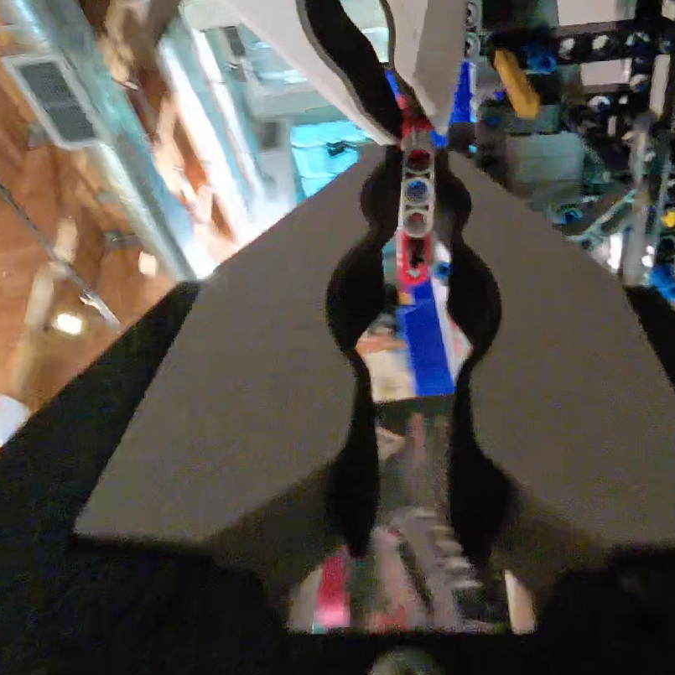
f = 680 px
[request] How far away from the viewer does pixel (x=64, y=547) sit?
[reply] about 71 millimeters
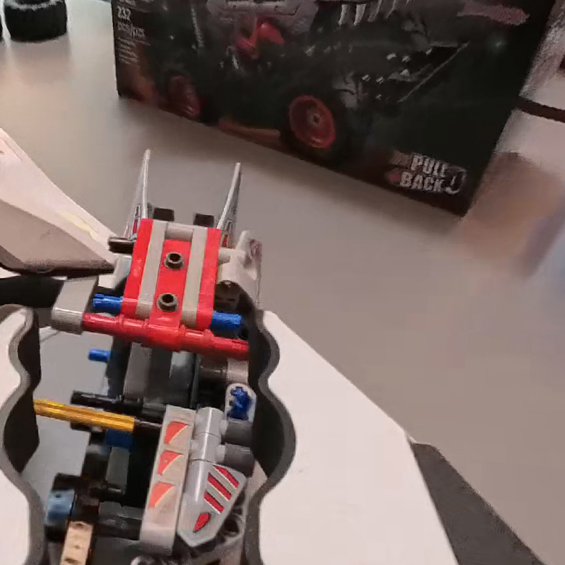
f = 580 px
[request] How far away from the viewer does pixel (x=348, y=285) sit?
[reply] about 313 millimeters
